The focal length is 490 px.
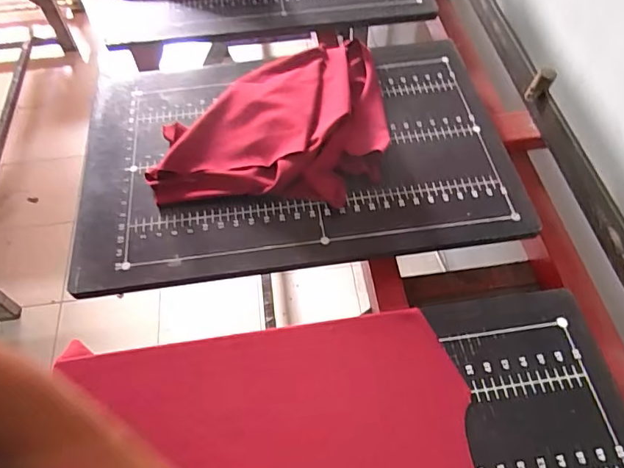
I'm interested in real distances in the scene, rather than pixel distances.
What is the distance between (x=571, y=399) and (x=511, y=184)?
0.956 ft

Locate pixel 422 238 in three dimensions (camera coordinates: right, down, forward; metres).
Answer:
(0.142, 0.006, 0.626)

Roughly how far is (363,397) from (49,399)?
29.8 centimetres

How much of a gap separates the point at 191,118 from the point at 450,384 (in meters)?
0.54

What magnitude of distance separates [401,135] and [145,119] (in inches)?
15.67

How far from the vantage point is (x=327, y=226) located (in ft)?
2.08

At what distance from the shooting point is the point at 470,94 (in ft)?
2.53

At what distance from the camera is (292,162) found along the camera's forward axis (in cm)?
64.5

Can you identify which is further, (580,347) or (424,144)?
(424,144)

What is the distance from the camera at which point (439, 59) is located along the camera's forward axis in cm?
81.3

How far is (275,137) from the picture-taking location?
67.7 cm

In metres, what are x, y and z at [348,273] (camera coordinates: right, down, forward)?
(0.120, 0.130, 1.595)

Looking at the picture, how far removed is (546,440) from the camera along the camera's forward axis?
0.49 meters

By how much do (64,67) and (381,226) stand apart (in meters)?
2.48

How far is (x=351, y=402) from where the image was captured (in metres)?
0.51

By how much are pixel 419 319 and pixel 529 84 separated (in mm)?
411

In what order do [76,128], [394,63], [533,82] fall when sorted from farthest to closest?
[76,128] → [394,63] → [533,82]

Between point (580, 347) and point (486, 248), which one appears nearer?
point (580, 347)

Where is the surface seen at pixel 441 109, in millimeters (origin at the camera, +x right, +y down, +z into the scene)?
(199, -193, 750)

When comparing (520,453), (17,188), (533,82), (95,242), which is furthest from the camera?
(17,188)

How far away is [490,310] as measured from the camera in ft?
1.84

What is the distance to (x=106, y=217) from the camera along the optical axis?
64.6 cm

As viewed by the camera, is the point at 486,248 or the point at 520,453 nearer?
the point at 520,453
